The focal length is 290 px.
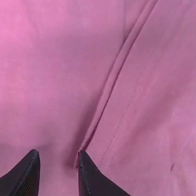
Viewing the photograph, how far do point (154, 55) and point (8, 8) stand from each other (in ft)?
0.308

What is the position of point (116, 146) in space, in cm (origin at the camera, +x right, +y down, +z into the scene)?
(1.2, 3.1, 18.6)

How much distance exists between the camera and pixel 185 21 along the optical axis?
0.646 ft

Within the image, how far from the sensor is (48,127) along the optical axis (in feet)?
0.578

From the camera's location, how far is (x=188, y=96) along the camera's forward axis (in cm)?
20.1

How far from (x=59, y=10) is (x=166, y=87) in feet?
0.273

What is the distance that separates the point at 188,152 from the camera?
0.682 feet

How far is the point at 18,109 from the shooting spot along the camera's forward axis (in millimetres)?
173

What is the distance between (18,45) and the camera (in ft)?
0.566

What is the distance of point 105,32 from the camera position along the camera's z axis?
0.183 meters

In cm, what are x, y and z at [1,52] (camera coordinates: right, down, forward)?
(-5.8, -2.7, 17.1)

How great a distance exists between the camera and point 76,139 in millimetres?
180

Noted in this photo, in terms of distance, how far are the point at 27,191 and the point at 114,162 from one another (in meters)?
0.097

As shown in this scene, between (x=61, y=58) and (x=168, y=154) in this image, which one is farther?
(x=168, y=154)

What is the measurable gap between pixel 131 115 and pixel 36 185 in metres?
0.081

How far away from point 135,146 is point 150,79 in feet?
0.144

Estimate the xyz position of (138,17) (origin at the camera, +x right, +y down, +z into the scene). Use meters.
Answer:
(0.025, -0.050, 0.189)

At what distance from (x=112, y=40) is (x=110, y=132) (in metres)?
0.057

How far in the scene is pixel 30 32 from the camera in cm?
17.3
